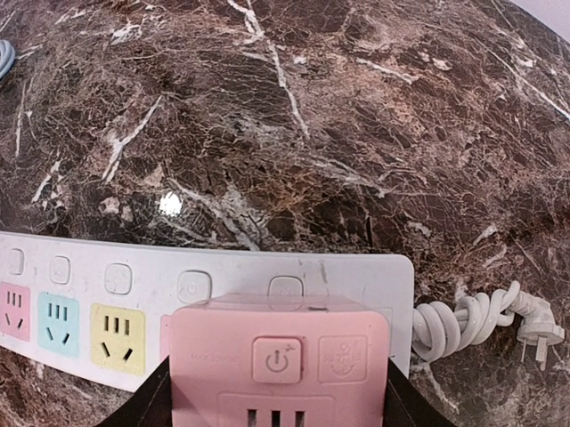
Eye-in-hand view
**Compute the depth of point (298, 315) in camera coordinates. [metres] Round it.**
0.07 meters

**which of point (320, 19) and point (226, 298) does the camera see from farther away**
Point (320, 19)

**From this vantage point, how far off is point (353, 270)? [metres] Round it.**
0.13 meters

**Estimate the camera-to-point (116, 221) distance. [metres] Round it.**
0.17 meters

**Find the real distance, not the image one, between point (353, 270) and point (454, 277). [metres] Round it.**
0.07 meters

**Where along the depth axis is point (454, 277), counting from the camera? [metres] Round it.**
0.15 meters

